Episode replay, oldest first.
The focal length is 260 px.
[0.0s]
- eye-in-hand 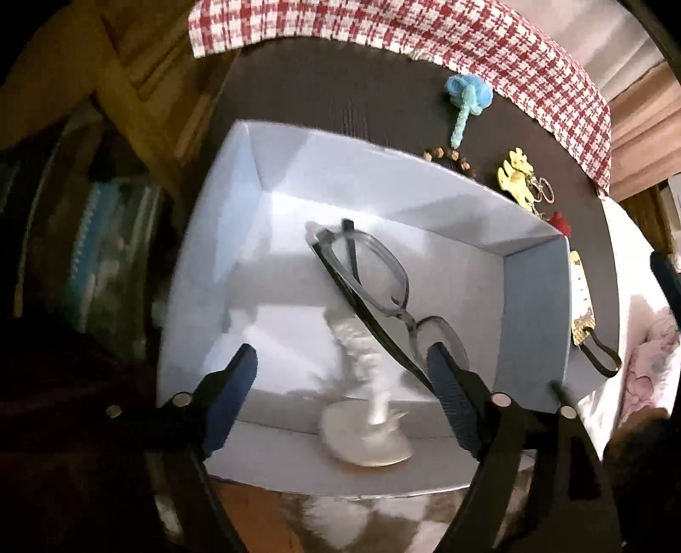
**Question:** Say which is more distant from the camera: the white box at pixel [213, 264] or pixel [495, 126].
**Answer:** Pixel [495, 126]

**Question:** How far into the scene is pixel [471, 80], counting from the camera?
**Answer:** About 18.9 cm

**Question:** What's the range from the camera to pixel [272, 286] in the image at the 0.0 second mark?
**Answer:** About 16.5 cm

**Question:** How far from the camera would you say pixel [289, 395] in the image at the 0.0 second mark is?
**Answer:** About 15.5 cm

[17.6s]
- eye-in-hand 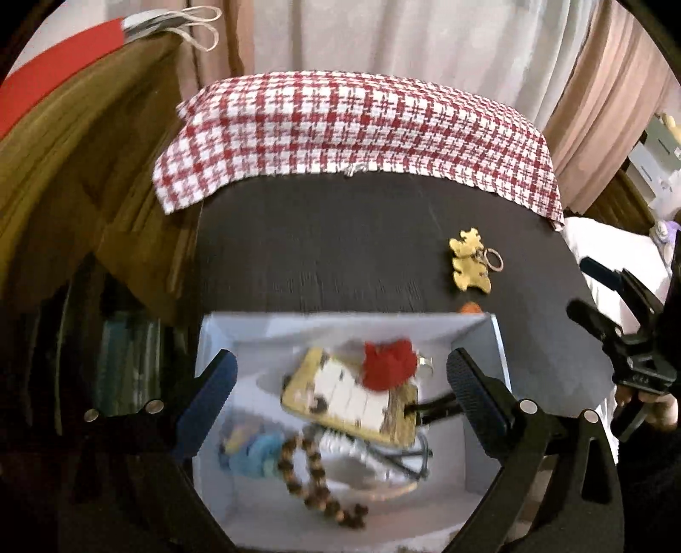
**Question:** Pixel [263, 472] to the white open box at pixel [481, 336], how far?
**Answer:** About 20.4 cm

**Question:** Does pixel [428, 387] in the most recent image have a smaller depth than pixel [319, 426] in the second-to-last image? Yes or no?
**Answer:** No

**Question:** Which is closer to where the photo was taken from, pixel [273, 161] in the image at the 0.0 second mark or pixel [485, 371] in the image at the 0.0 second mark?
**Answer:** Pixel [273, 161] in the image at the 0.0 second mark

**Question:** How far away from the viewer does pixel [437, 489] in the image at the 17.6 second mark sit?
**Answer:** About 17.0 cm

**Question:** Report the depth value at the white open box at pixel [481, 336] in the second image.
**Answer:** About 19.7 cm

